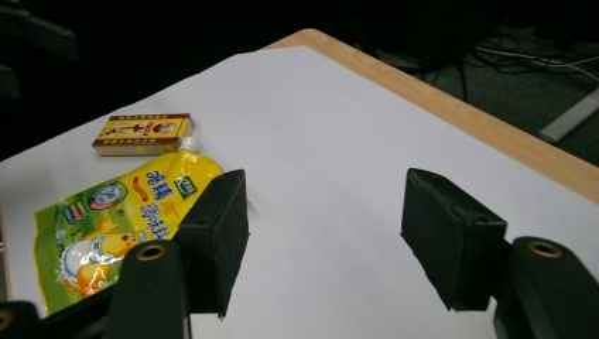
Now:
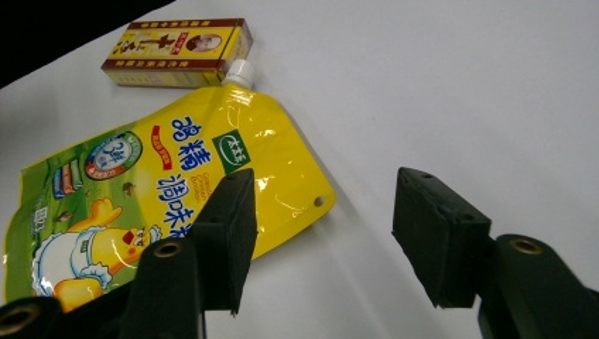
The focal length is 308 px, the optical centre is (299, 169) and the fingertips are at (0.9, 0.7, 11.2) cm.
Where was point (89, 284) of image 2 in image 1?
[102, 266]
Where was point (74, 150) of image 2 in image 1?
[76, 196]
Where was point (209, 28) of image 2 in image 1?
[167, 119]
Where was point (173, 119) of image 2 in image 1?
[146, 172]
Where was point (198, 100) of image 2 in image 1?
[162, 161]
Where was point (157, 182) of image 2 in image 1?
[139, 208]
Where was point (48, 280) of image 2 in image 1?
[72, 267]
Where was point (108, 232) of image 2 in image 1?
[111, 236]
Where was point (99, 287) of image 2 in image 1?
[108, 267]
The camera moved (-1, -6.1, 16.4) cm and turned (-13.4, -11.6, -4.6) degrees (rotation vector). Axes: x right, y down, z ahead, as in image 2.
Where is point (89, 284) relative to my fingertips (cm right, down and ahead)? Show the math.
In image 1: (102, 266)
Lens distortion: small
Corrected for the turn = (102, 266) rotated by (13.4, 11.6, 4.6) degrees = (183, 174)
Shift in y = 174 − 284 = -110 px
Pixels from centre = 174 − 169 = 5 px
Depth = (focal length × move down − pixels from centre × move ahead) ÷ shift = (308 × (-6.1) − 5 × 16.4) ÷ (-110) = (-1878.8 − 82) ÷ (-110) = -1960.8 ÷ (-110) = 17.8 cm
Right of the camera = (x − centre x) × depth ÷ focal length = (89 − 299) × 17.8 ÷ 308 = -12.1 cm
Down from the camera = (y − centre y) × depth ÷ focal length = (284 − 169) × 17.8 ÷ 308 = 6.6 cm
Offset = (right, down, depth) − fingertips = (-12.1, 6.6, 17.8) − (0.9, 0.7, 11.2) = (-13.0, 5.9, 6.6) cm
Between the fingers? no
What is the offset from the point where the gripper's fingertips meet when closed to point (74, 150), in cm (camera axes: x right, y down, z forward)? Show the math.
In image 1: (76, 196)
Lens distortion: small
Corrected for the turn = (76, 196) rotated by (13.4, 11.6, 4.6) degrees = (159, 110)
Shift in x = 159 − 74 = 85 px
Pixels from centre = 159 − 299 = -140 px
Depth = (focal length × move right − pixels from centre × move ahead) ÷ shift = (308 × (-1) − (-140) × 16.4) ÷ 85 = (-308 − (-2296)) ÷ 85 = 1988 ÷ 85 = 23.4 cm
Right of the camera ≈ -17.3 cm
Down from the camera ≈ -1.5 cm
Offset = (right, down, depth) − fingertips = (-17.3, -1.5, 23.4) − (0.9, 0.7, 11.2) = (-18.2, -2.2, 12.2) cm
Between the fingers? no
